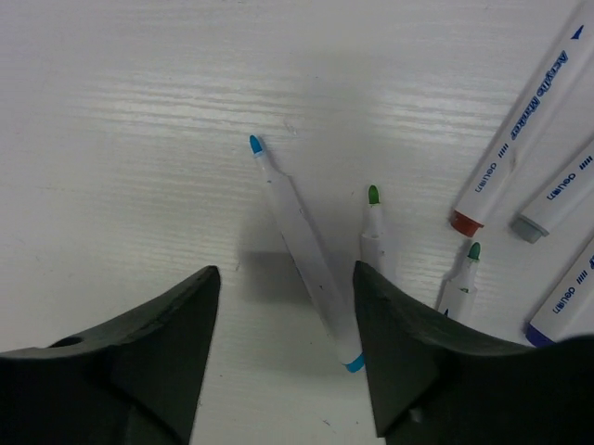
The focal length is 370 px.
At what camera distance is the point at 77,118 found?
6.17 inches

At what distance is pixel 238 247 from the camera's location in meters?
0.16

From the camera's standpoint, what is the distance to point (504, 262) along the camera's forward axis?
15.2 centimetres

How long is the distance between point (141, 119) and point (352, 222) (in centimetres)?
9.9

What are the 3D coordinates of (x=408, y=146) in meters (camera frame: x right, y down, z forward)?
(0.044, -0.031, 0.146)

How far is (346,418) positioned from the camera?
179 mm

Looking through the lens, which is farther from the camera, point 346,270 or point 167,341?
point 346,270

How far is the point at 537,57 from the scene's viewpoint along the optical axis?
134 millimetres

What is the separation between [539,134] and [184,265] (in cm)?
15.6

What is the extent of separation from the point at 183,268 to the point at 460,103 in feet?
0.45

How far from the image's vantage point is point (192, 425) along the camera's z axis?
110mm

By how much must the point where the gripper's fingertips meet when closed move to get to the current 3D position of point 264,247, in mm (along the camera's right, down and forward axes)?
(-10, -9, 13)

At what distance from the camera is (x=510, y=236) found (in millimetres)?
149

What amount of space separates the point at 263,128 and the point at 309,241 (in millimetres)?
51

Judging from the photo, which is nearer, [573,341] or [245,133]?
[573,341]

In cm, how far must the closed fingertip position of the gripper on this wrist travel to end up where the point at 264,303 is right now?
2.8

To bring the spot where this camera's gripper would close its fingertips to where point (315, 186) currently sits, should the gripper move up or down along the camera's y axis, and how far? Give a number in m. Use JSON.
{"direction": "up", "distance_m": 0.035}

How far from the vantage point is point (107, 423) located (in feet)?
0.21

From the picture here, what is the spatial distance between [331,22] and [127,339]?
5.03 inches

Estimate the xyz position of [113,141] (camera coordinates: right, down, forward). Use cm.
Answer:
(-8.0, -3.6, 15.8)

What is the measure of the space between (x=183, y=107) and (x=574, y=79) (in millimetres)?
149

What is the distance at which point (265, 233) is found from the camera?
161 millimetres

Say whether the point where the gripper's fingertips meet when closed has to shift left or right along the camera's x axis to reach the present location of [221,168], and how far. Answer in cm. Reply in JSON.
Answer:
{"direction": "left", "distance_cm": 2.8}

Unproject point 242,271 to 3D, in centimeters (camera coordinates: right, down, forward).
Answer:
(-2.5, 2.1, 16.6)

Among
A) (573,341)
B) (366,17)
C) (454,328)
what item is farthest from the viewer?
(366,17)

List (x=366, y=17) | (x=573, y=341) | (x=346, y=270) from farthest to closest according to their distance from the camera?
1. (x=346, y=270)
2. (x=366, y=17)
3. (x=573, y=341)

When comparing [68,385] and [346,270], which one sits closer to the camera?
[68,385]
